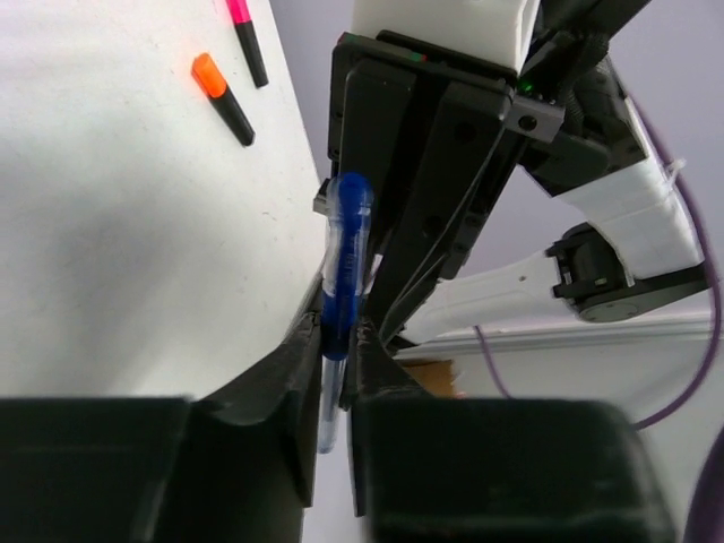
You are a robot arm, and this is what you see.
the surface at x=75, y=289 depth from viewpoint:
26.8 cm.
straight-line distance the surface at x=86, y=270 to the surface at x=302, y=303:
35.9 cm.
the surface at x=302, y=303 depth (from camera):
62.0 cm.
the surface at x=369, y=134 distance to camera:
14.7 cm.
